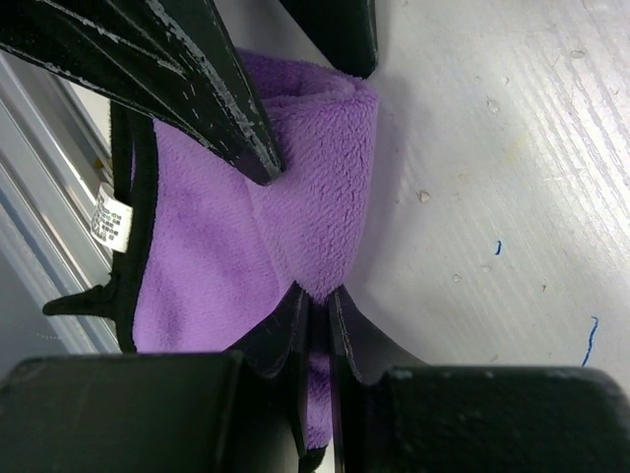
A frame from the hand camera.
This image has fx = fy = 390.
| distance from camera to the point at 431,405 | 0.03 m |
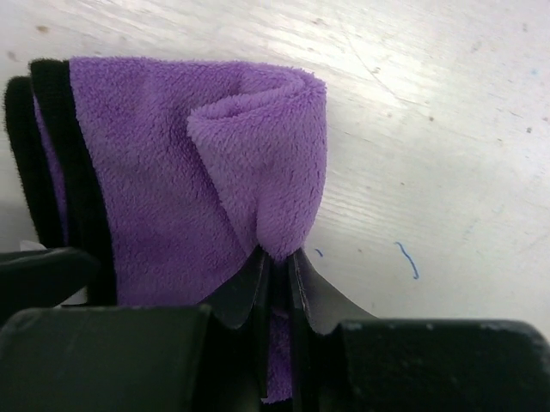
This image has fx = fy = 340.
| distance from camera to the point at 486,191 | 0.16 m |
